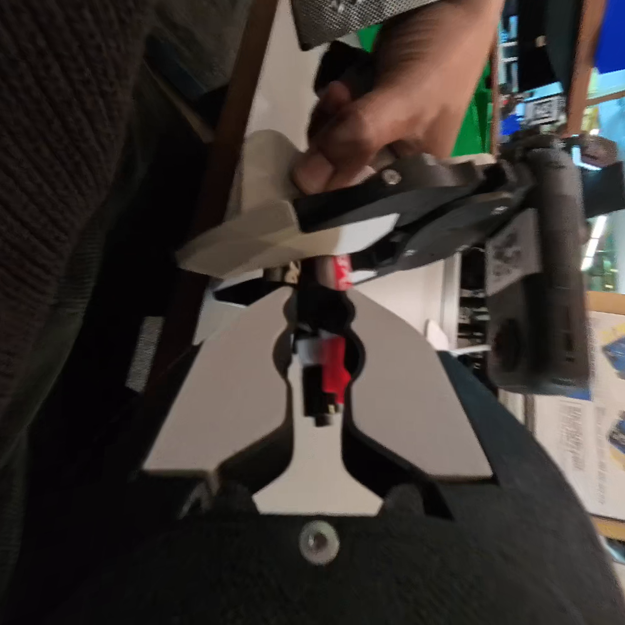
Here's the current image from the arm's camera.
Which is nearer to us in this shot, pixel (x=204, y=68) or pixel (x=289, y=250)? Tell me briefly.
Pixel (x=289, y=250), I think.
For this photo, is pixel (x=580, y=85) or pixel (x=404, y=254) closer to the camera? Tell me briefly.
Should be pixel (x=404, y=254).
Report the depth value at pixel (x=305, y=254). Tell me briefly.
Approximately 142 millimeters.
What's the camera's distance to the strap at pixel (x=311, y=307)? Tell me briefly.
Roughly 138 millimeters from the viewpoint.
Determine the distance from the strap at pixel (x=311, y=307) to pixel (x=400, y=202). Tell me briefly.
Looks like 53 millimeters.
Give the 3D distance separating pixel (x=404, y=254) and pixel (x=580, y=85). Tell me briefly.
Best guess: 871 millimeters.
